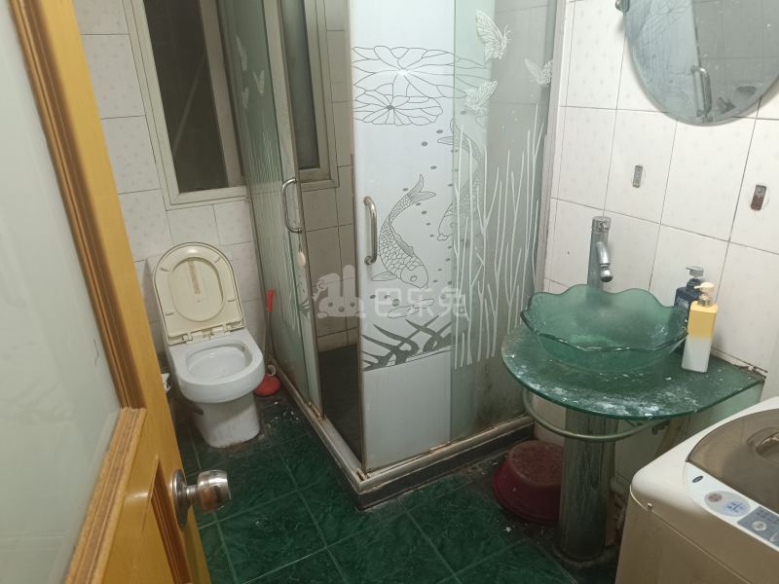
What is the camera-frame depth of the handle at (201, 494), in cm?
68.7
